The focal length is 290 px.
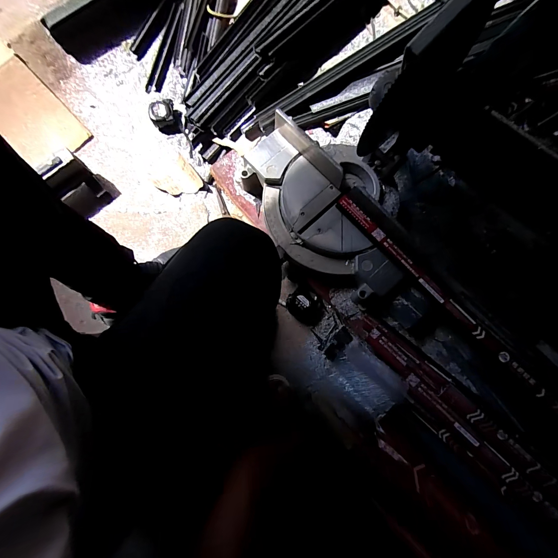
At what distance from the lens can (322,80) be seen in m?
0.818

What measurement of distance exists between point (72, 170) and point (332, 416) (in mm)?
876

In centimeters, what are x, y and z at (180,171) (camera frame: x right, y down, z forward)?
(-27.2, -29.7, 83.1)

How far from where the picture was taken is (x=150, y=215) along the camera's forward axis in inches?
32.46

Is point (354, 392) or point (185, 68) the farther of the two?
point (185, 68)

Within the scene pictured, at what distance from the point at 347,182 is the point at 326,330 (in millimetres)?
373

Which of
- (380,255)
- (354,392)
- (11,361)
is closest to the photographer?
(11,361)

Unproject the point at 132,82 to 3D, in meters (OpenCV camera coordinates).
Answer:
(-0.448, -0.601, 0.923)

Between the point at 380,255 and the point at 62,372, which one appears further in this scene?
the point at 380,255

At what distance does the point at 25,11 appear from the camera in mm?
936

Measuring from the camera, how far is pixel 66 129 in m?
0.888

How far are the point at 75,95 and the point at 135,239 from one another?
516 mm

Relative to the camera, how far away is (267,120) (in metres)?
0.798

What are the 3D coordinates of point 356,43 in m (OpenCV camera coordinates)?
(0.235, -0.708, 0.908)

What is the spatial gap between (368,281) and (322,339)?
0.190 m

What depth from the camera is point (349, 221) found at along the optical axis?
0.698 meters

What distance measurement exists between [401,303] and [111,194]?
0.824 metres

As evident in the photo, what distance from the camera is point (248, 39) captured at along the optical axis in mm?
863

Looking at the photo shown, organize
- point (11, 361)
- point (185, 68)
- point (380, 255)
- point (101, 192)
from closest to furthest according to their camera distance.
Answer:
point (11, 361) < point (380, 255) < point (101, 192) < point (185, 68)

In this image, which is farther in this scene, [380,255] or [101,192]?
[101,192]

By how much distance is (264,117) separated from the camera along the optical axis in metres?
0.807

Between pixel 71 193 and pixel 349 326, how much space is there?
2.728ft

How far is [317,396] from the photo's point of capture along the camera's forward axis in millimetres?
629
